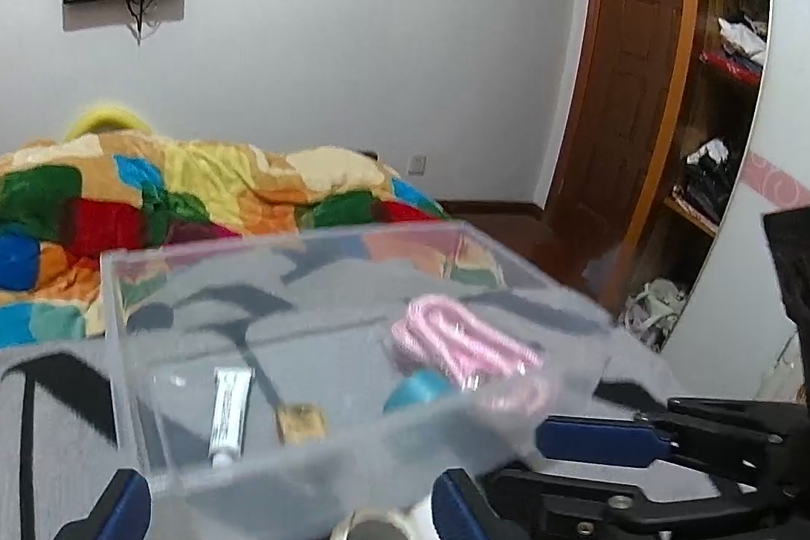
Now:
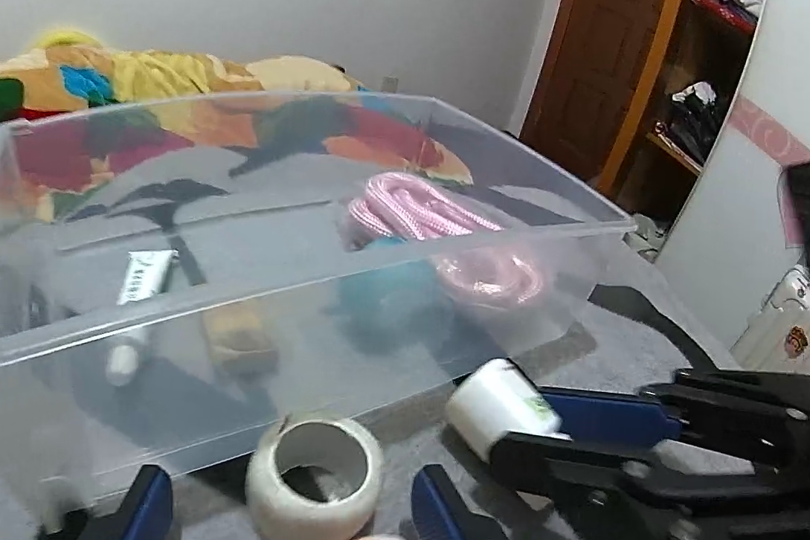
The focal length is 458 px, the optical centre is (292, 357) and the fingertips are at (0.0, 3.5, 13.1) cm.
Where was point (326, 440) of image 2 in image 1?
[381, 531]
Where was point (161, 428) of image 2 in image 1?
[256, 520]
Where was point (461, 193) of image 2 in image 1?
[486, 303]
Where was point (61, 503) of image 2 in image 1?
out of view
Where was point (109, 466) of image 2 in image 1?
out of view
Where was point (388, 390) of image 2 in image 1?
[424, 483]
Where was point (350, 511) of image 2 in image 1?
out of view
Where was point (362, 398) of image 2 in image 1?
[404, 491]
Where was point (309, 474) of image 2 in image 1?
out of view
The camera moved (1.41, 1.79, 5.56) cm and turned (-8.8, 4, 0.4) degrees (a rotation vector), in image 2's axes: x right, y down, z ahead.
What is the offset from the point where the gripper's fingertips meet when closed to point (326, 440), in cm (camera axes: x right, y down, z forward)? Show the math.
Match in image 1: (381, 531)
Lens distortion: too large to triangulate
Estimated depth: about 13.6 cm
Right of the camera = (x - centre x) * depth / focal length = (326 - 292) * 13.6 / 458 = 1.0 cm
Down from the camera = (y - centre y) * depth / focal length = (440 - 357) * 13.6 / 458 = 2.5 cm
From the fingertips = (right, down, depth) - fingertips = (1.0, 2.5, 13.6) - (0.0, 3.5, 13.1) = (1.0, -1.0, 0.5) cm
Between the fingers? maybe
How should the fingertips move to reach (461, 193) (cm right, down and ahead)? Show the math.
Match in image 1: (486, 303)
Lens distortion: too large to triangulate
Estimated depth: about 25.9 cm
Right of the camera: about 10.6 cm
Down from the camera: about -10.2 cm
From the fingertips = (right, down, depth) - fingertips = (10.6, -10.2, 25.9) - (0.0, 3.5, 13.1) = (10.6, -13.7, 12.8) cm
Between the fingers? no
